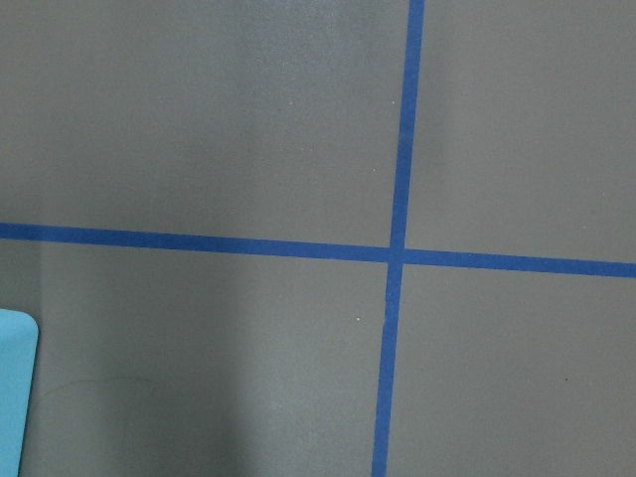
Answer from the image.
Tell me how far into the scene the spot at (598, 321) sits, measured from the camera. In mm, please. 318
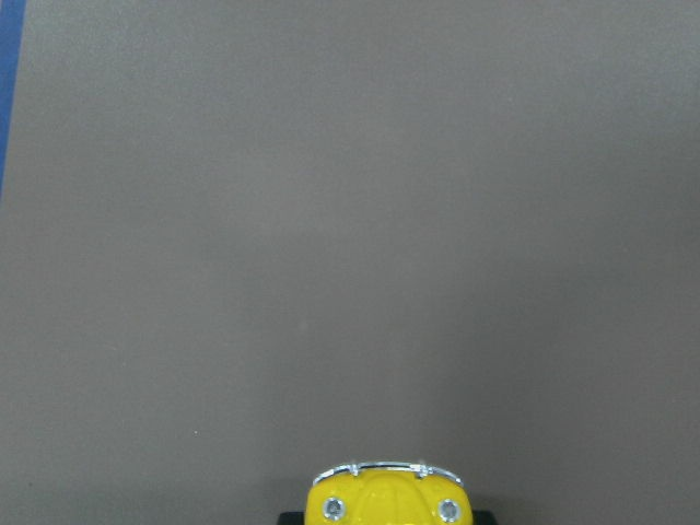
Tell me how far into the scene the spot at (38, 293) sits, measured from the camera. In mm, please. 213
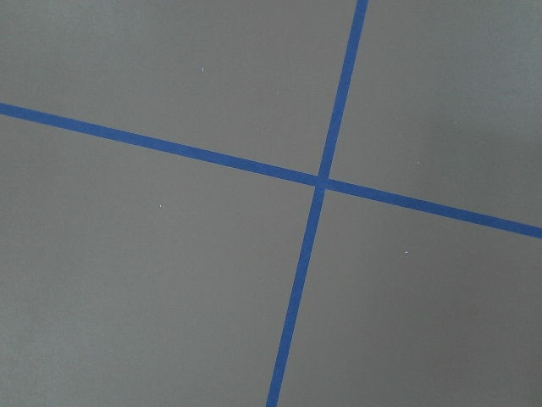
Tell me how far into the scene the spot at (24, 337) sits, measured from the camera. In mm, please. 358
